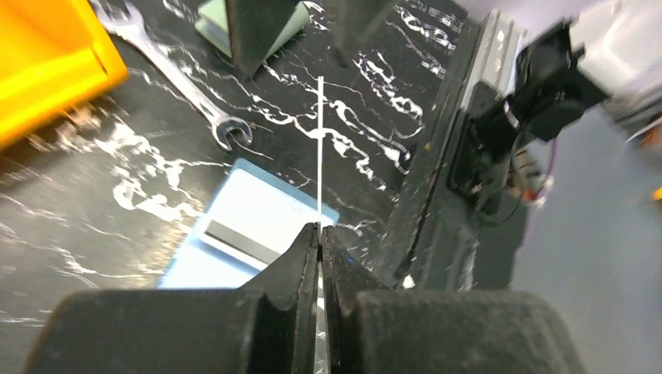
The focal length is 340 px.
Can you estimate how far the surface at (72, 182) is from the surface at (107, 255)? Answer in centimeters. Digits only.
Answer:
6.2
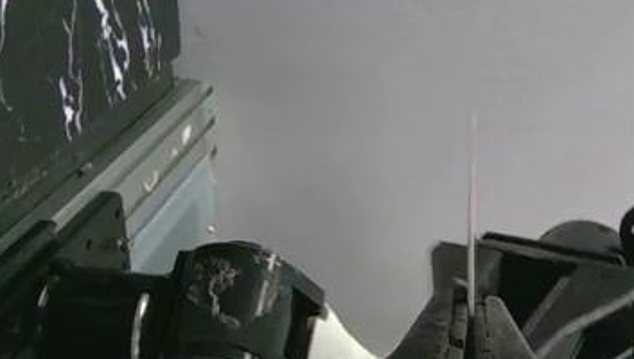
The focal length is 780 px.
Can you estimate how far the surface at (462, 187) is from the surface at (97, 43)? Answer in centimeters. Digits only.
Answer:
33.1
